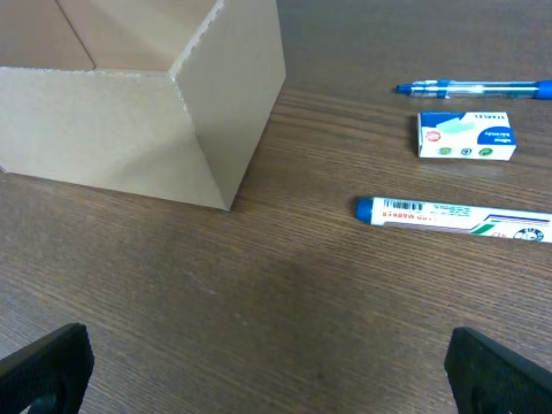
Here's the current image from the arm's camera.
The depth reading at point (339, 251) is 21.3 cm.
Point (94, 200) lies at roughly 26.0 cm from the camera.
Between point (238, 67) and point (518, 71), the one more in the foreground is point (238, 67).
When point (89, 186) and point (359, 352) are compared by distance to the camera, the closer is point (359, 352).
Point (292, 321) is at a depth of 19.5 cm.
